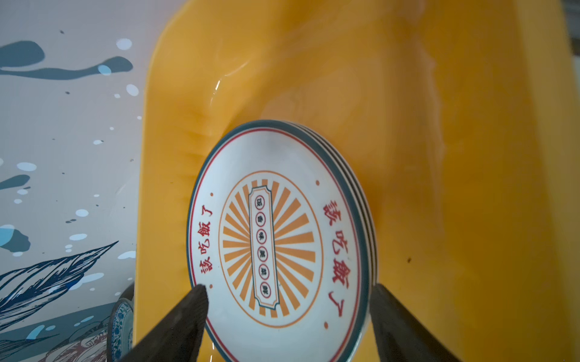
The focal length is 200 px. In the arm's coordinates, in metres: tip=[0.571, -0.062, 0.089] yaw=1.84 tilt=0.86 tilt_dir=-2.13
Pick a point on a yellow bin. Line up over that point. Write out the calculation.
Yellow bin: at (436, 87)
Going straight down, the gripper lands at: (327, 271)
Gap right in the image ≈ 0.062 m
Gap up in the image ≈ 0.102 m
Image right, in the arm's axes = (cos(yaw), sin(yaw)) = (cos(1.84), sin(1.84)) = (-0.266, 0.964)
Image up, in the arm's axes = (-sin(yaw), cos(yaw)) = (-0.964, -0.266)
Move = gap right × image right + gap up × image up = 0.062 × (-0.266, 0.964) + 0.102 × (-0.964, -0.266) = (-0.115, 0.033) m
New position = tip + move = (0.571, -0.062) + (-0.115, 0.033) = (0.456, -0.029) m
Length of the move = √((-0.115)² + 0.033²) = 0.120 m
Lined up to begin with (within 0.02 m)? 0.120 ≥ 0.02, so no
